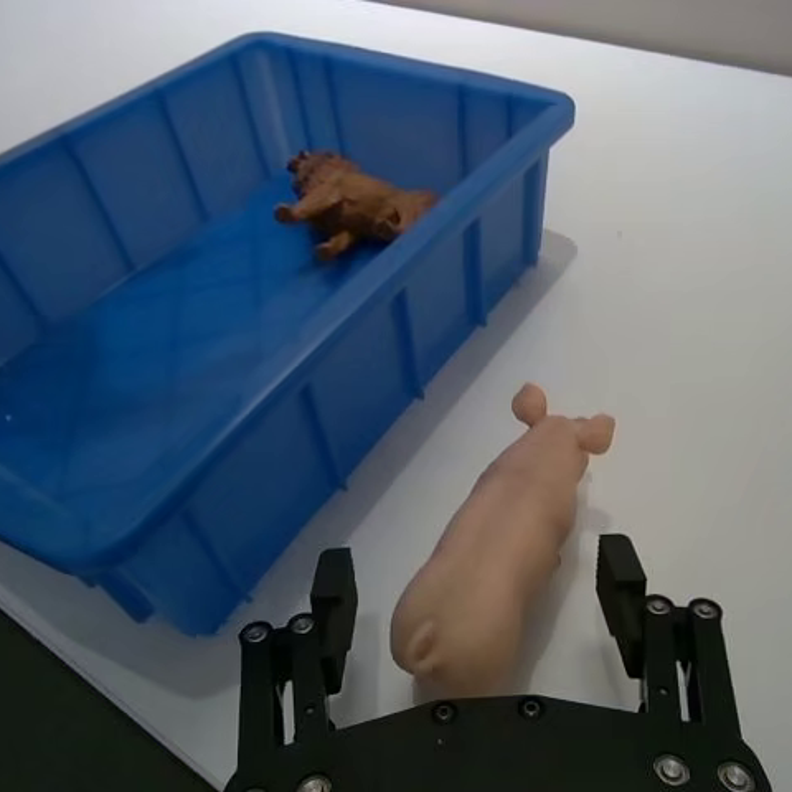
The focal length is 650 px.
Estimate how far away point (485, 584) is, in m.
0.146
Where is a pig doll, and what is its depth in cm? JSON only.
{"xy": [462, 609], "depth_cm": 14.3}
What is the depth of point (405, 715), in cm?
11.2
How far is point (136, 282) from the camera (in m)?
0.296
